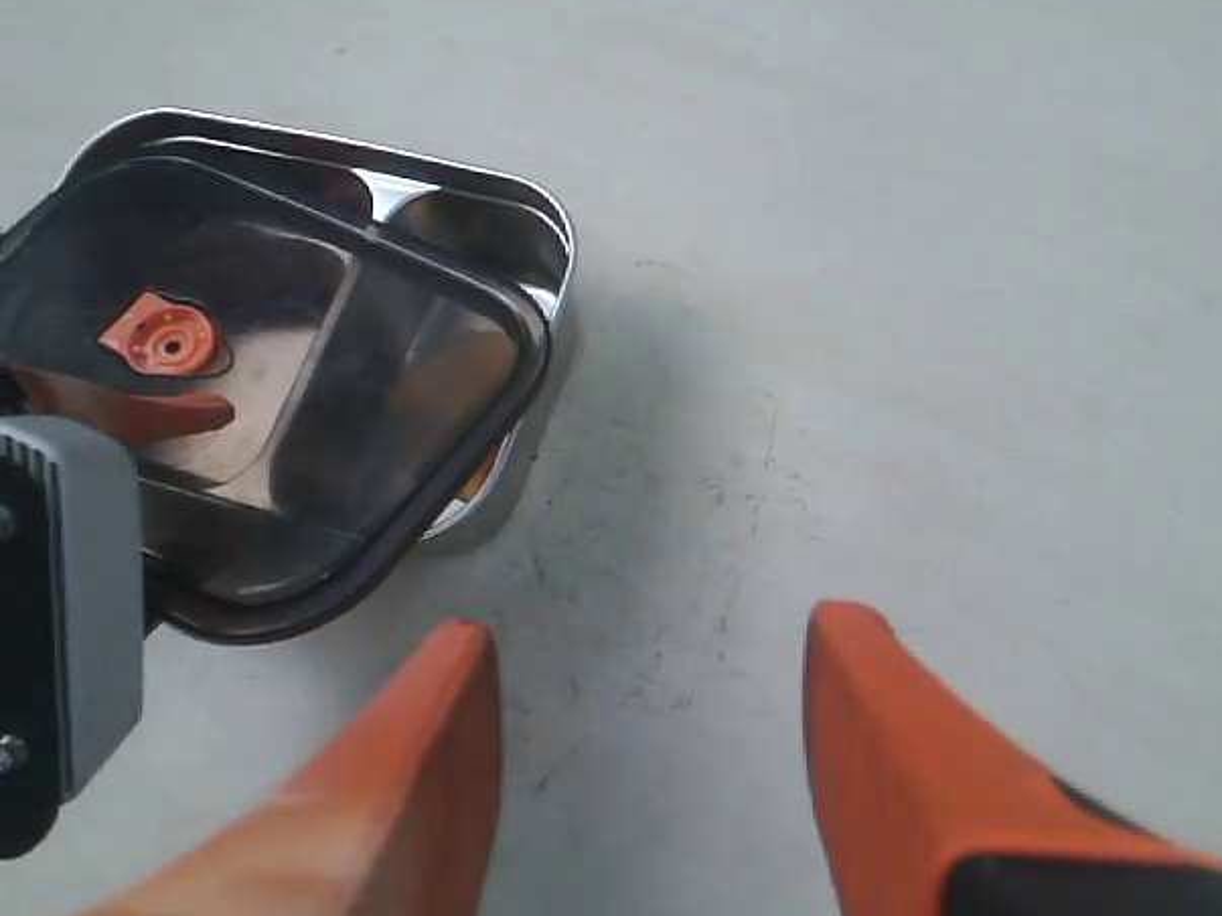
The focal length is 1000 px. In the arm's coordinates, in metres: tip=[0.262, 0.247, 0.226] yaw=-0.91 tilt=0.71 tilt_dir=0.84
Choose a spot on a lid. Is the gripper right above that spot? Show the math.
Lid: pixel (347, 424)
Spot straight below the gripper: (740, 749)
Gap right in the image ≈ -0.124 m
Gap up in the image ≈ 0.099 m
Image right, in the arm's axes = (cos(yaw), sin(yaw)) = (cos(-0.91), sin(-0.91)) = (0.614, -0.790)
Image up, in the arm's axes = (-sin(yaw), cos(yaw)) = (0.790, 0.614)
Move = gap right × image right + gap up × image up = -0.124 × (0.614, -0.790) + 0.099 × (0.790, 0.614) = (0.002, 0.159) m
Target = tip + move = (0.262, 0.247) + (0.002, 0.159) = (0.264, 0.406) m
Length of the move = √(0.002² + 0.159²) = 0.159 m
Lined up (within 0.02 m)? 0.159 ≥ 0.02, so no
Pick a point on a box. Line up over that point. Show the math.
Box: pixel (477, 189)
Spot straight below the gripper: (740, 749)
Gap right in the image ≈ -0.092 m
Gap up in the image ≈ 0.198 m
Image right, in the arm's axes = (cos(yaw), sin(yaw)) = (cos(-0.91), sin(-0.91)) = (0.614, -0.790)
Image up, in the arm's axes = (-sin(yaw), cos(yaw)) = (0.790, 0.614)
Move = gap right × image right + gap up × image up = -0.092 × (0.614, -0.790) + 0.198 × (0.790, 0.614) = (0.100, 0.194) m
Target = tip + move = (0.262, 0.247) + (0.100, 0.194) = (0.362, 0.441) m
Length of the move = √(0.100² + 0.194²) = 0.218 m
Already lined up (within 0.02 m)? 0.218 ≥ 0.02, so no
